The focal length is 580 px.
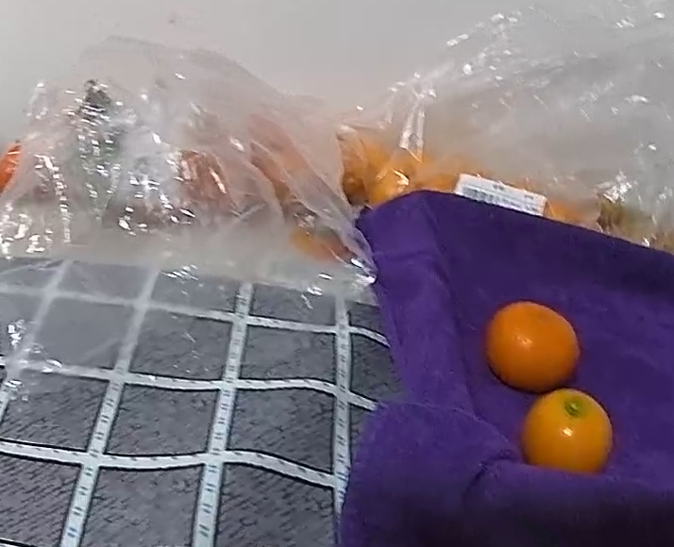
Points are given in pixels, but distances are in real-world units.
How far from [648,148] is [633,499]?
0.347 metres

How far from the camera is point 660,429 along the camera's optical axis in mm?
225

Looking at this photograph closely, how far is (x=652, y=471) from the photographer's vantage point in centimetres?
20.0

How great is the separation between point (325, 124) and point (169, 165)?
4.39 inches

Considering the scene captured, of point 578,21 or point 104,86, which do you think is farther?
point 578,21

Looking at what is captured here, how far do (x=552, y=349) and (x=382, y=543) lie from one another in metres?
0.120

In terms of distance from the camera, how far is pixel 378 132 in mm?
386

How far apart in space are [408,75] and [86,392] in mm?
305

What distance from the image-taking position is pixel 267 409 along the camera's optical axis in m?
0.196

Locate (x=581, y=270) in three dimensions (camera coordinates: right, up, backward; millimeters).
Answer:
(143, 6, -326)

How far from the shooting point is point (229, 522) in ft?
0.507

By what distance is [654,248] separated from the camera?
14.29 inches

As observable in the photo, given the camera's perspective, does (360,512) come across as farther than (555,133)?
No

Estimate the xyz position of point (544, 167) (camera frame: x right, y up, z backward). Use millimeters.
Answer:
(146, 82, -401)

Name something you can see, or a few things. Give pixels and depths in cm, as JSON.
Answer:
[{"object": "purple towel", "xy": [658, 347], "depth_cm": 28.9}, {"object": "grey checked tabletop", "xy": [46, 516], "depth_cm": 14.9}]

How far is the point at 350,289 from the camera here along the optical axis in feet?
0.892

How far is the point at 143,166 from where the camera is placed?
10.81 inches
